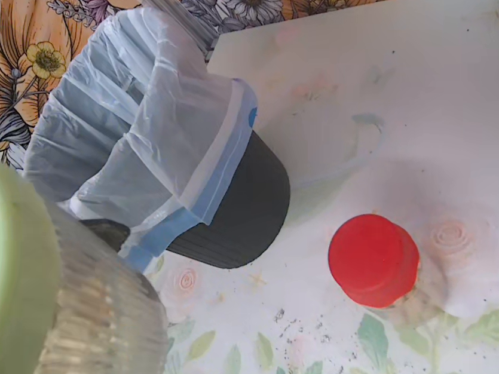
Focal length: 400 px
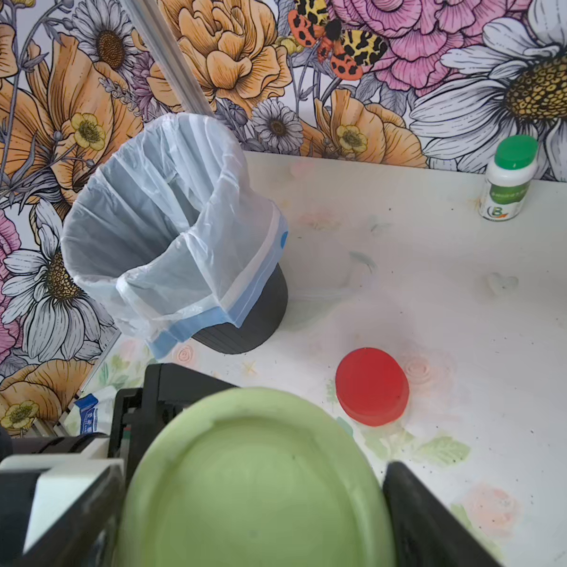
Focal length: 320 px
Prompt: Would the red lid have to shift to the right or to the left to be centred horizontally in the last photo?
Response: left

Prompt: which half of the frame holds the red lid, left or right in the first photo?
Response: right

